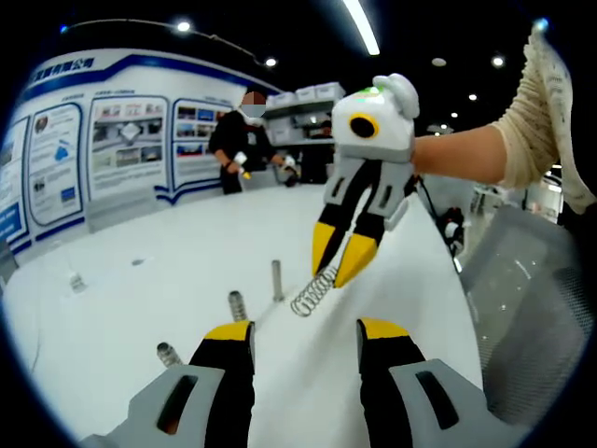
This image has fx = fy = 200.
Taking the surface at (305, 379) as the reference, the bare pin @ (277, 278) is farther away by 10.1cm.
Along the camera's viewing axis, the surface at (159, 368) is 12.2cm out.
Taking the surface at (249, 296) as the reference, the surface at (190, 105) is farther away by 145.8cm.
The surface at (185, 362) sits 13.9cm from the camera.
